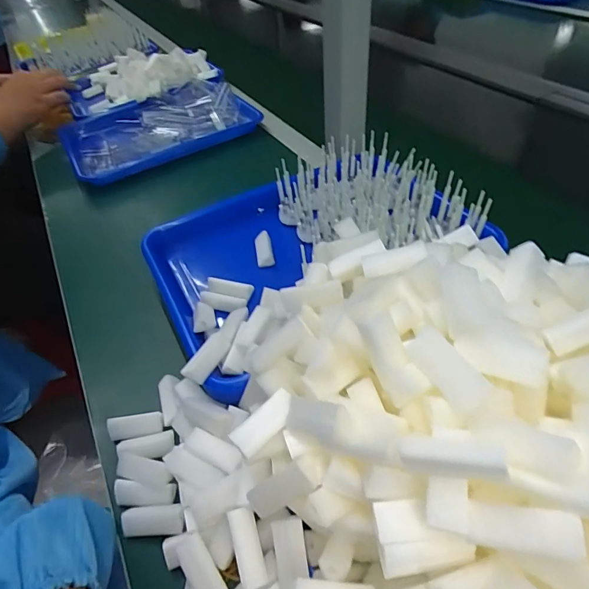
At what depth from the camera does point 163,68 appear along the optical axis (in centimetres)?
87.3

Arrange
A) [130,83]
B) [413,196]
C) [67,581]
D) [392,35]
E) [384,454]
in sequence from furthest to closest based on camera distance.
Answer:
[392,35] > [130,83] > [413,196] > [67,581] > [384,454]

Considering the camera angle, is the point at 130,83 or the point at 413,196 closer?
the point at 413,196

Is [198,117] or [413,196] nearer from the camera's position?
[413,196]

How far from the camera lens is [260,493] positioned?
9.73 inches

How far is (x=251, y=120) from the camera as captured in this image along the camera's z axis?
73.5 centimetres

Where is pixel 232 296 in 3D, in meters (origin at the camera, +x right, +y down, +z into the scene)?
(-0.063, 0.002, 0.416)

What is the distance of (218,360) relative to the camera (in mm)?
349

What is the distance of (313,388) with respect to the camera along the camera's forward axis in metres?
0.258

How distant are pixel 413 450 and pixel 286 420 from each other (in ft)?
0.273

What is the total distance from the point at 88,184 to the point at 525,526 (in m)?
0.712

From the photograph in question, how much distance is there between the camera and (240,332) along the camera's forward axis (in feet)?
1.180

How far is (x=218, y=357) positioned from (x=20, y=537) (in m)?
0.171

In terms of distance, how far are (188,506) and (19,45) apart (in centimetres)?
151.1

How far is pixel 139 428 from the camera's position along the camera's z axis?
0.364 m

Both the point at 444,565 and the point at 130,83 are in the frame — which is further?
the point at 130,83

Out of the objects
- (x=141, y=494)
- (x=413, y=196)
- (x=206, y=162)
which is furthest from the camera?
(x=206, y=162)

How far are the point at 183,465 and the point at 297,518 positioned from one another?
9.6 cm

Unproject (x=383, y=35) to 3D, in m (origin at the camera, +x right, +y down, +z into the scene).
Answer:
(0.251, -0.737, 1.172)

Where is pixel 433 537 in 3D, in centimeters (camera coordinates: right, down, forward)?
(6.6, 11.7, 20.5)

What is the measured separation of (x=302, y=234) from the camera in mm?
487

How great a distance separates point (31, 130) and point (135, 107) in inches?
8.82

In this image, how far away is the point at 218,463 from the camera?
0.971 ft
